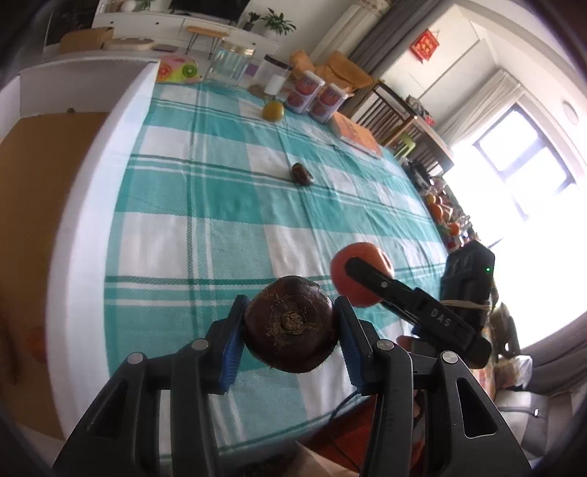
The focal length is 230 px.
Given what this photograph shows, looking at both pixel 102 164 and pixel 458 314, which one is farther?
pixel 458 314

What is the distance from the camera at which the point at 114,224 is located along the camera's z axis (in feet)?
0.625

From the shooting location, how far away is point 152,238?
210mm

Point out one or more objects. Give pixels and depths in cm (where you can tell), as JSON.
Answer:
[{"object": "teal checked tablecloth", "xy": [206, 206], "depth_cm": 26.6}, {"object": "white board", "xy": [99, 176]}, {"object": "dark brown round fruit", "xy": [291, 323], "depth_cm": 9.4}, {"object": "yellow-orange citrus fruit", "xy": [273, 110], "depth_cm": 42.9}, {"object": "fruit-print box", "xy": [178, 72], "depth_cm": 34.2}, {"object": "orange book", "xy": [356, 134], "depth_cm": 64.7}]

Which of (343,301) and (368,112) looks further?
(368,112)

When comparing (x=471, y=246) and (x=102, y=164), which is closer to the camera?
(x=102, y=164)

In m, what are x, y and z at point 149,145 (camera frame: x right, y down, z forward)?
(-0.204, -0.140, 0.260)

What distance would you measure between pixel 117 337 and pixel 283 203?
0.280 meters

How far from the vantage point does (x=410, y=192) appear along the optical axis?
72.5 cm

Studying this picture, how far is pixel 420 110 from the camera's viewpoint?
190.2 centimetres

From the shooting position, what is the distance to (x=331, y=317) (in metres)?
0.100

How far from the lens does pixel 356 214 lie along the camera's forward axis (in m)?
0.439

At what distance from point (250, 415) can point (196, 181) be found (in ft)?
0.937

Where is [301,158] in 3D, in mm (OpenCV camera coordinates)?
(22, -171, 436)

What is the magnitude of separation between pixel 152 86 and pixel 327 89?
0.467m

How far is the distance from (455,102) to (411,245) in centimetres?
344.7

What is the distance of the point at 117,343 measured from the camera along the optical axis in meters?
0.143

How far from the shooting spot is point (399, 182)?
70.1 cm
